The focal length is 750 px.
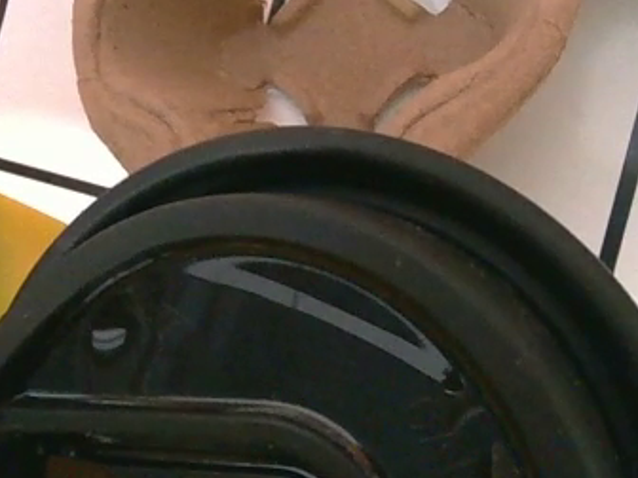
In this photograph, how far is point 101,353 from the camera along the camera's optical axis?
0.081 m

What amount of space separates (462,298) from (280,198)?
0.020m

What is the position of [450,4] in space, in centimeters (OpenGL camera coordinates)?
(3.3, 5.9, -18.9)

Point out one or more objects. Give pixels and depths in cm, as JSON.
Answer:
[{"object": "lid", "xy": [316, 397], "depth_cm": 7.5}]

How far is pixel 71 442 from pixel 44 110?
17.5 cm

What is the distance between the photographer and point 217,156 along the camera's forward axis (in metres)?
0.084

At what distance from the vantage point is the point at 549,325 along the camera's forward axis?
75 millimetres

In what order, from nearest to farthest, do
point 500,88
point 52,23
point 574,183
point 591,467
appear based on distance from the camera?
point 591,467 → point 500,88 → point 574,183 → point 52,23

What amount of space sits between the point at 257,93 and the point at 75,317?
5.15 inches

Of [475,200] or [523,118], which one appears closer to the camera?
[475,200]

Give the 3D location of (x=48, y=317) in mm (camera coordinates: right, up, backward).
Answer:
(-29, -9, -80)

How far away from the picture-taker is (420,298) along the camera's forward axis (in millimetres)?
69

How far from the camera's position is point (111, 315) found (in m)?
0.081

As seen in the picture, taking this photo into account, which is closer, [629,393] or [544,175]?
[629,393]

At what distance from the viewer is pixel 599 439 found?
0.071 metres

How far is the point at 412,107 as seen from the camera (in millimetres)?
152

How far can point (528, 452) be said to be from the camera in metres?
0.067

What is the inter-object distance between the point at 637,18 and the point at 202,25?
10.9 cm
